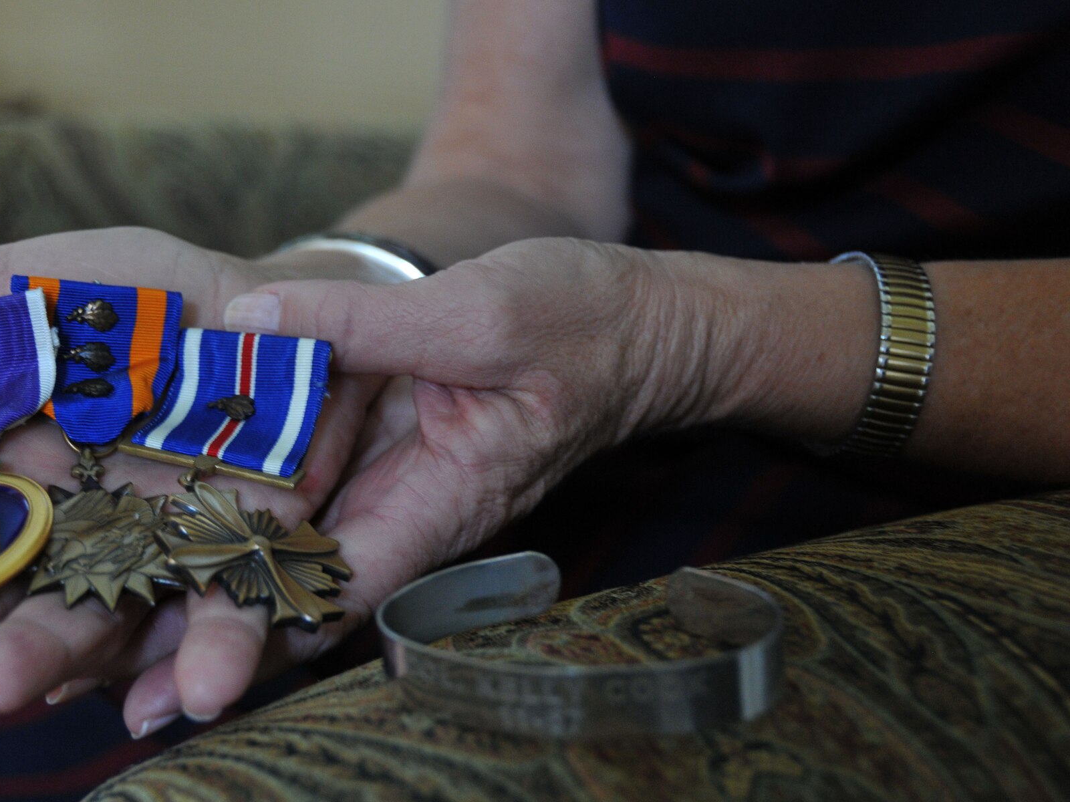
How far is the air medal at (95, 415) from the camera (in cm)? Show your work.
Endpoints: (116, 285), (110, 609)
True span ≈ 6.3 cm
Span in the image = √((116 - 110)² + (609 - 285)²) = 324 px
Focal length ≈ 2380 px
Depth = focal length · true span / span in the image = 2380 · 6.3 / 324 = 46.3 cm
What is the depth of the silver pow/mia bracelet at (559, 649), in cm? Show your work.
Endpoints: (377, 626), (779, 665)
True span ≈ 6.6 cm
Span in the image = √((779 - 377)² + (665 - 626)²) = 404 px
Depth = focal length · true span / span in the image = 2380 · 6.6 / 404 = 38.9 cm
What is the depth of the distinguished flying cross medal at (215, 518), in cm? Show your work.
Endpoints: (249, 334), (273, 622)
True span ≈ 5.7 cm
Span in the image = √((273 - 249)² + (622 - 334)²) = 289 px
Depth = focal length · true span / span in the image = 2380 · 5.7 / 289 = 46.9 cm
